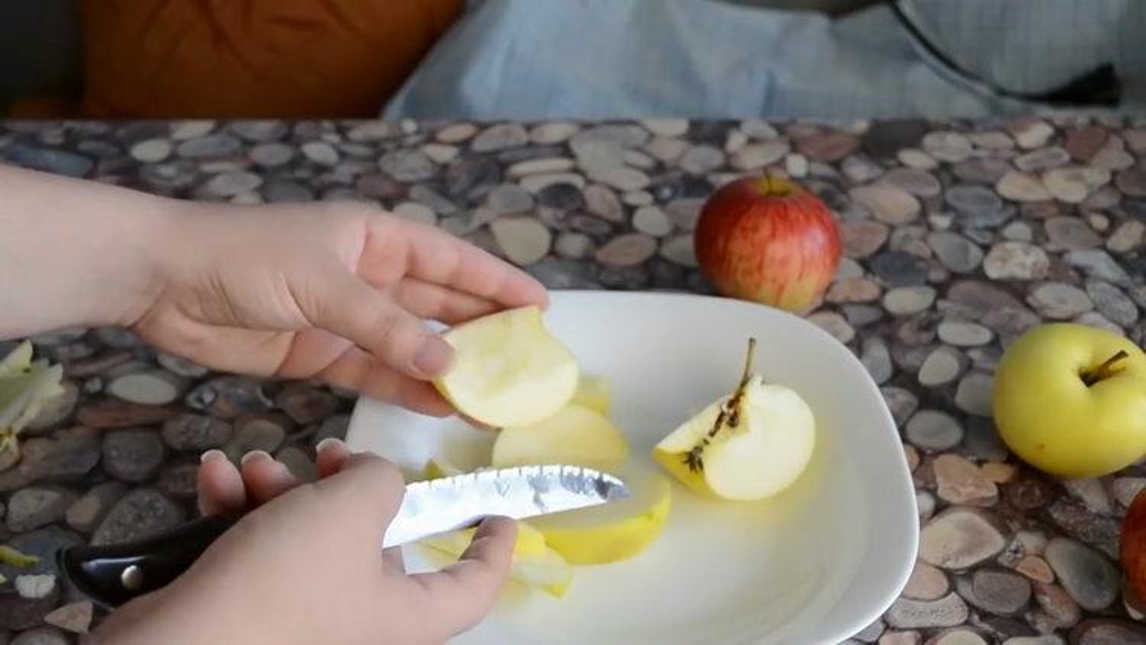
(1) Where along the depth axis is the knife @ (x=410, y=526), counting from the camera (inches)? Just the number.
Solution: 32.5
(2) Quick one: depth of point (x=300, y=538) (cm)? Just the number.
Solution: 74.6
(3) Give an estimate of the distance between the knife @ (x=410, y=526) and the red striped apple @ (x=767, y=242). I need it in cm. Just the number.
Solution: 25.9
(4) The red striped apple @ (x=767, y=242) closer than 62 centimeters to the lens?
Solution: no
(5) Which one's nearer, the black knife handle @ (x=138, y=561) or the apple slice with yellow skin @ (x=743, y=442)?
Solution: black knife handle
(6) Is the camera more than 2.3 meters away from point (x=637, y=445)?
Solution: no
